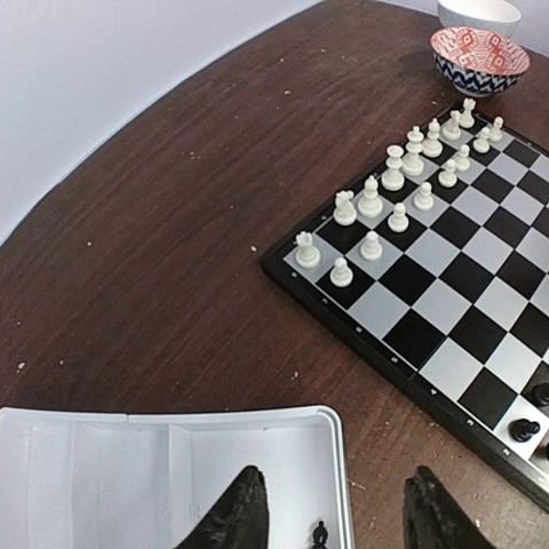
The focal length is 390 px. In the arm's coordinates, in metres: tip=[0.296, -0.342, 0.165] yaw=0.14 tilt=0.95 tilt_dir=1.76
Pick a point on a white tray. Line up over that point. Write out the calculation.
White tray: pixel (84, 480)
Going straight down, the gripper lands at: (348, 487)
Offset right in the picture ≈ -0.191 m
Offset up in the picture ≈ -0.016 m
Picture right, in the arm's axes = (cos(yaw), sin(yaw)) = (cos(0.14), sin(0.14)) = (0.990, 0.140)
Picture up, in the arm's axes = (-sin(yaw), cos(yaw)) = (-0.140, 0.990)
Move = offset right × picture right + offset up × picture up = -0.191 × (0.990, 0.140) + (-0.016) × (-0.140, 0.990) = (-0.187, -0.043) m
Target = tip + move = (0.296, -0.342) + (-0.187, -0.043) = (0.109, -0.385) m
Distance to move = √((-0.187)² + (-0.043)²) = 0.192 m
Lined up before moving (within 0.02 m)? 0.192 ≥ 0.02, so no
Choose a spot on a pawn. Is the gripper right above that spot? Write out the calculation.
Pawn: pixel (398, 222)
Going straight down, the gripper lands at: (348, 487)
Offset right in the picture ≈ 0.039 m
Offset up in the picture ≈ 0.187 m
Picture right, in the arm's axes = (cos(yaw), sin(yaw)) = (cos(0.14), sin(0.14)) = (0.990, 0.140)
Picture up, in the arm's axes = (-sin(yaw), cos(yaw)) = (-0.140, 0.990)
Move = offset right × picture right + offset up × picture up = 0.039 × (0.990, 0.140) + 0.187 × (-0.140, 0.990) = (0.012, 0.191) m
Target = tip + move = (0.296, -0.342) + (0.012, 0.191) = (0.308, -0.151) m
Distance to move = √(0.012² + 0.191²) = 0.191 m
Lined up (within 0.02 m)? 0.191 ≥ 0.02, so no
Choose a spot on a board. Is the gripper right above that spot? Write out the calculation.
Board: pixel (470, 308)
Going straight down, the gripper lands at: (348, 487)
Offset right in the picture ≈ 0.086 m
Offset up in the picture ≈ 0.117 m
Picture right, in the arm's axes = (cos(yaw), sin(yaw)) = (cos(0.14), sin(0.14)) = (0.990, 0.140)
Picture up, in the arm's axes = (-sin(yaw), cos(yaw)) = (-0.140, 0.990)
Move = offset right × picture right + offset up × picture up = 0.086 × (0.990, 0.140) + 0.117 × (-0.140, 0.990) = (0.069, 0.128) m
Target = tip + move = (0.296, -0.342) + (0.069, 0.128) = (0.365, -0.214) m
Distance to move = √(0.069² + 0.128²) = 0.145 m
Lined up (within 0.02 m)? 0.145 ≥ 0.02, so no
